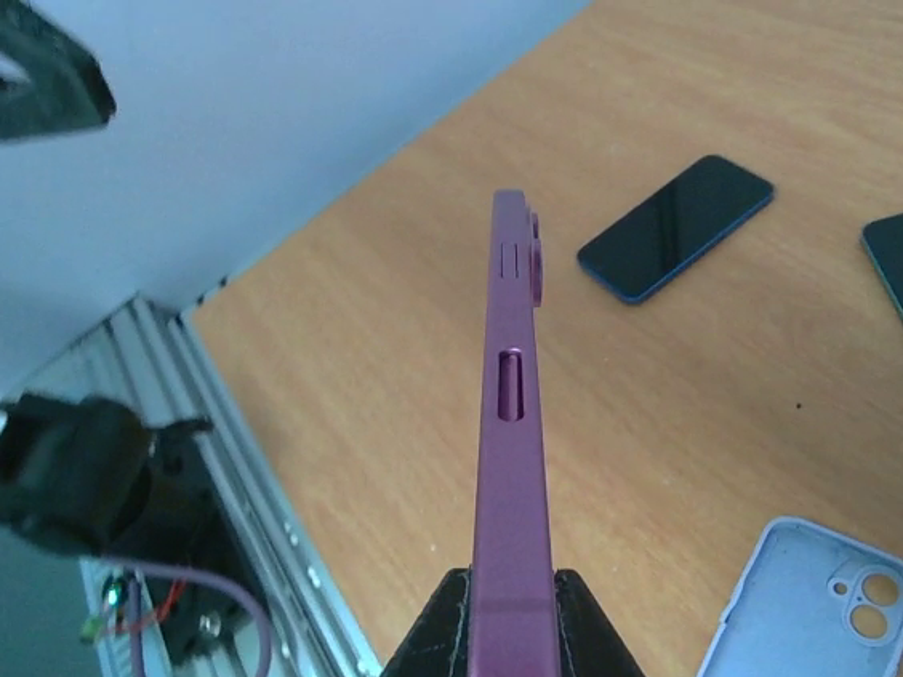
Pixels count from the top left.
Q1. Which is closer to where the photo was taken from, the case at column 798, row 671 or the phone at column 674, row 228?
A1. The case.

